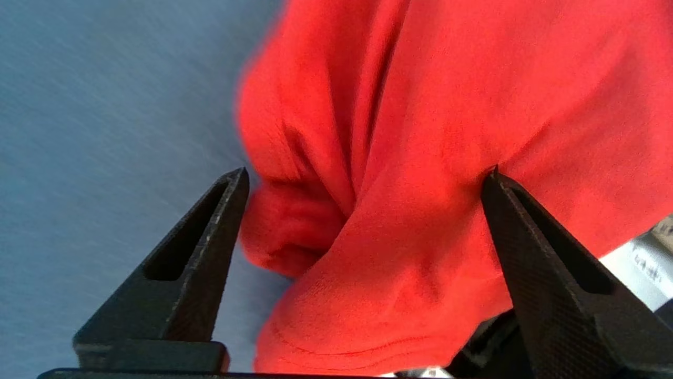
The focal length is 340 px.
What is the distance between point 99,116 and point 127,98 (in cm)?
1.3

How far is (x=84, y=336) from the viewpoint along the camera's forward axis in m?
0.064

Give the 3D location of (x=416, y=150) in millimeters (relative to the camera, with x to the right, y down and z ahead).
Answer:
(27, -15, 110)

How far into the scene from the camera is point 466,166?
0.118 m

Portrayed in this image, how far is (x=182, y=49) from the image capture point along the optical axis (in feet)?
0.452

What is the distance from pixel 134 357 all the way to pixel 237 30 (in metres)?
0.125

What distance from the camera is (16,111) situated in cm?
13.2

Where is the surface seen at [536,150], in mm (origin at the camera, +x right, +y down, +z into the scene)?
(74, -17, 123)

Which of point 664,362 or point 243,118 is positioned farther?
point 243,118

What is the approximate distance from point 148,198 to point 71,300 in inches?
2.10

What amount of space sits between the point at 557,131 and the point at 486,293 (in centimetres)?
6.8

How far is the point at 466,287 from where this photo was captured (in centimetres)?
13.1

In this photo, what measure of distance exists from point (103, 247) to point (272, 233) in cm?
7.1

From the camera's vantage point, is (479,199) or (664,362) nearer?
(664,362)

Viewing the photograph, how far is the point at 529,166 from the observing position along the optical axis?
4.87 inches

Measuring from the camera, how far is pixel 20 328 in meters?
0.142

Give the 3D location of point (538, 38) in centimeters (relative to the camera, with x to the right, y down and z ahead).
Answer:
(6.9, -5.3, 11.3)

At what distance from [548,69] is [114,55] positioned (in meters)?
0.162

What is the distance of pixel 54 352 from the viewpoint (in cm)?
14.5

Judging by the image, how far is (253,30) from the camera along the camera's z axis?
0.463ft
